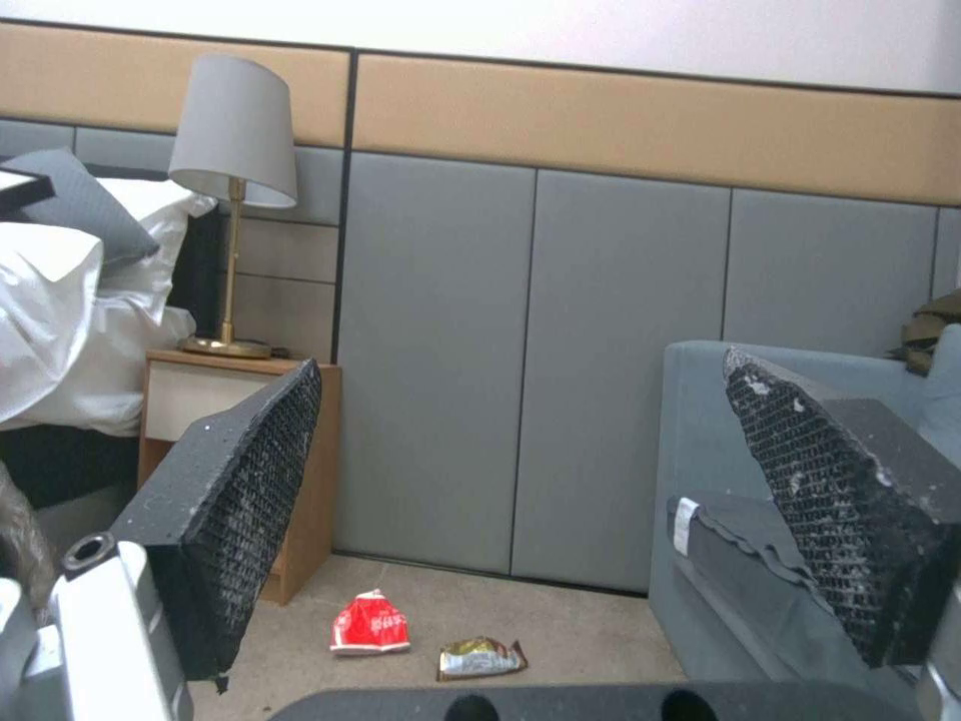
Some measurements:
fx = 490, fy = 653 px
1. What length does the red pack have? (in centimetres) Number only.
14.8
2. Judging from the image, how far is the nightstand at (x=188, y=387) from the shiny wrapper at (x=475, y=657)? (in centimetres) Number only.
79.1
